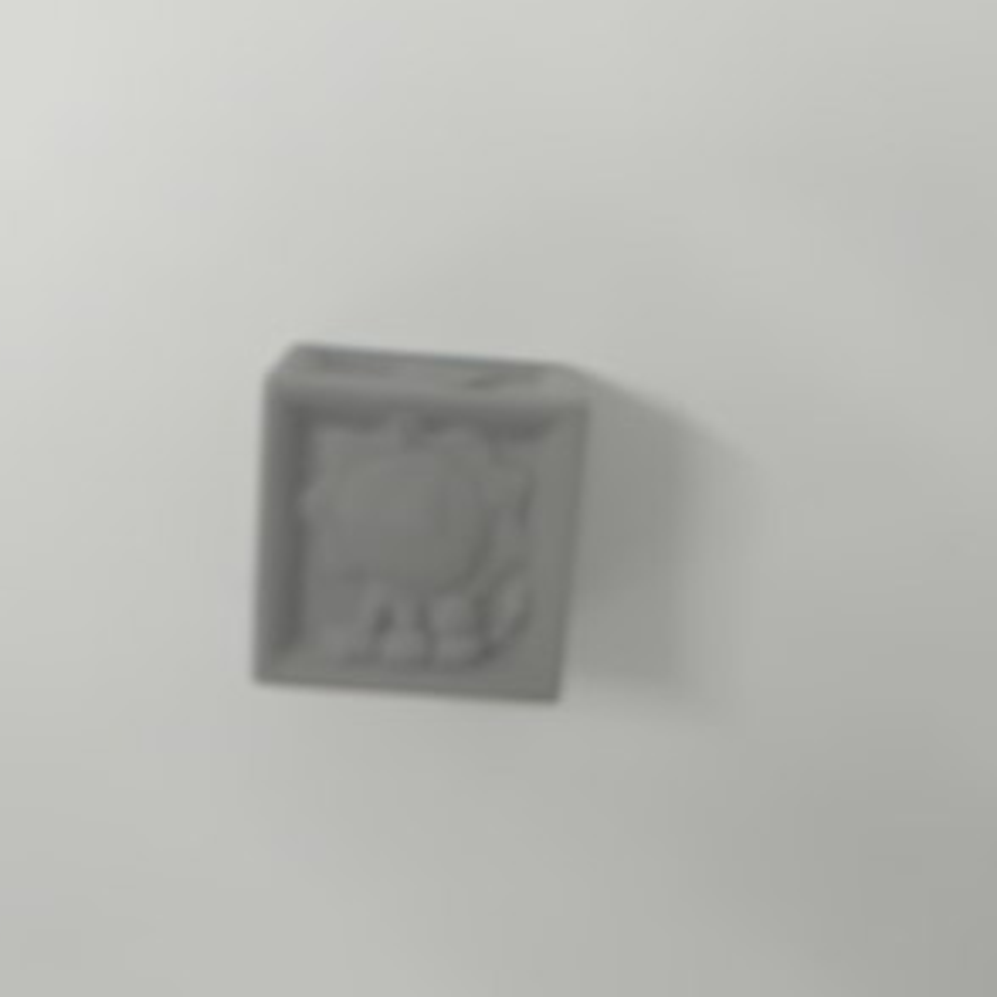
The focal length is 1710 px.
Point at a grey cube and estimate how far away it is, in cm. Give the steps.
Pixel: (422, 476)
Edge pixels: (262, 511), (573, 535)
Apparent size = sqrt((573 - 262)^2 + (535 - 511)^2) = 312 px
Real size ≈ 5.3 cm
Depth = focal length * real size / apparent size = 1710 * 5.3 / 312 = 29.0 cm
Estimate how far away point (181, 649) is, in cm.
34.8
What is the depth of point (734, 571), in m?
0.344
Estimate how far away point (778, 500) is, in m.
0.340
